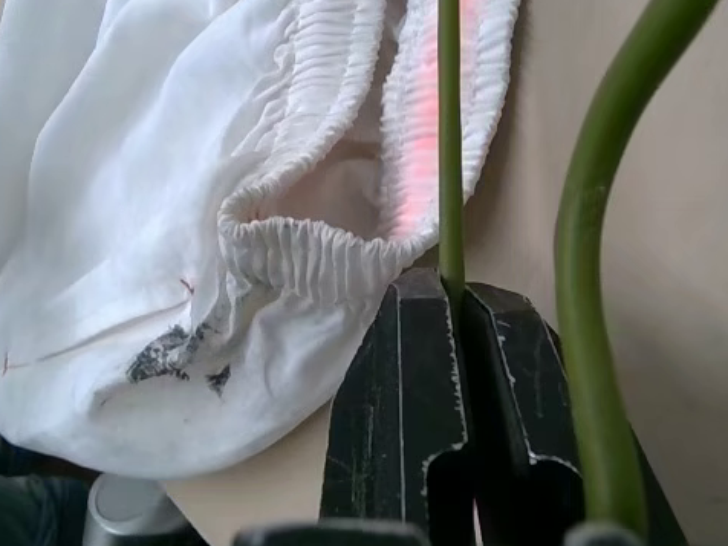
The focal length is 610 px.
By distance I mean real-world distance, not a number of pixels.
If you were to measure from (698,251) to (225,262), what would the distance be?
93 millimetres

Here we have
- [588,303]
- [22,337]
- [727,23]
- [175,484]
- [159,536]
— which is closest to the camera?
[588,303]

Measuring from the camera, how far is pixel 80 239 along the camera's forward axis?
0.248m

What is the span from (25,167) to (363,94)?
0.212 m

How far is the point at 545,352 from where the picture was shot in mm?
66

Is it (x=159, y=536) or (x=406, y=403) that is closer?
(x=406, y=403)

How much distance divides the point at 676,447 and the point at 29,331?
0.247 meters

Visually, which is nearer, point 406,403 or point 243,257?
point 406,403

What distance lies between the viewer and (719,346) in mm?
97

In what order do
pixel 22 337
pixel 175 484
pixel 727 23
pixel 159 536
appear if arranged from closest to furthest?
pixel 727 23 < pixel 175 484 < pixel 22 337 < pixel 159 536

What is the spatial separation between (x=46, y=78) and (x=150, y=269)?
148mm

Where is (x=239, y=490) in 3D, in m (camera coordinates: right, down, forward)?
(-0.033, 0.058, 0.165)

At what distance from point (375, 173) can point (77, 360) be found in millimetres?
139

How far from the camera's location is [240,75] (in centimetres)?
17.9

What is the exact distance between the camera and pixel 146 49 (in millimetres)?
223

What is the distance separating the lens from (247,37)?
18.0cm

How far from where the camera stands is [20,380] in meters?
0.243

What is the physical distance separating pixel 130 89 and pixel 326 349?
150 millimetres

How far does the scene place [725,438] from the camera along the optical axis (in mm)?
95

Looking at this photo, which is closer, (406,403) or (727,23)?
(406,403)

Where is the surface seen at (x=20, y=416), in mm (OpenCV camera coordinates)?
(-121, 51, 224)

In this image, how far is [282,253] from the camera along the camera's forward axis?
0.124 m

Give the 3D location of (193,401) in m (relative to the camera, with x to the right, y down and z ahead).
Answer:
(-0.043, 0.033, 0.160)
